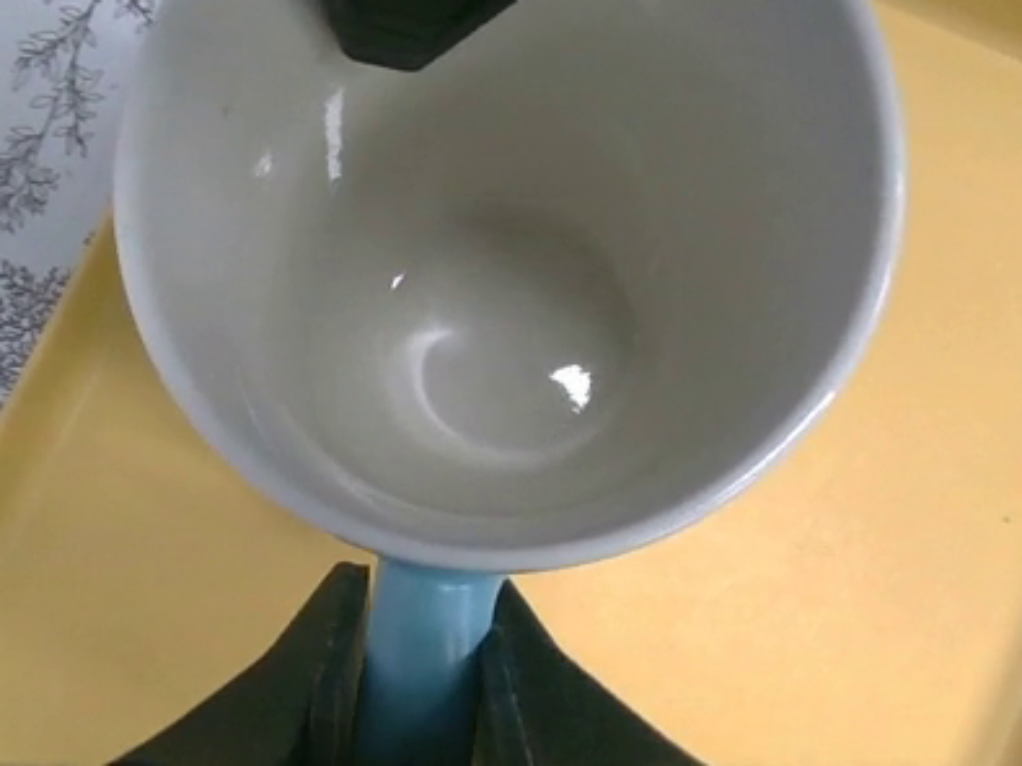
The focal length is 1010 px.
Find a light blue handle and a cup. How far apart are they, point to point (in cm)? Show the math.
Light blue handle: at (430, 614), depth ≈ 10.7 cm
Cup: at (500, 304), depth ≈ 17.0 cm
Gap in the image plane ≈ 4.4 cm
Depth gap = 17.0 - 10.7 = 6.3 cm
Straight-line distance = sqrt(gap in the image plane^2 + depth gap^2) = sqrt(4.4^2 + 6.3^2) = 7.7 cm
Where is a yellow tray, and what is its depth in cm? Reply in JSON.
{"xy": [927, 599], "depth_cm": 20.4}
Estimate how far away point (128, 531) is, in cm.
20.9
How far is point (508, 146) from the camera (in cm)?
14.9
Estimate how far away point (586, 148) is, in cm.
14.3
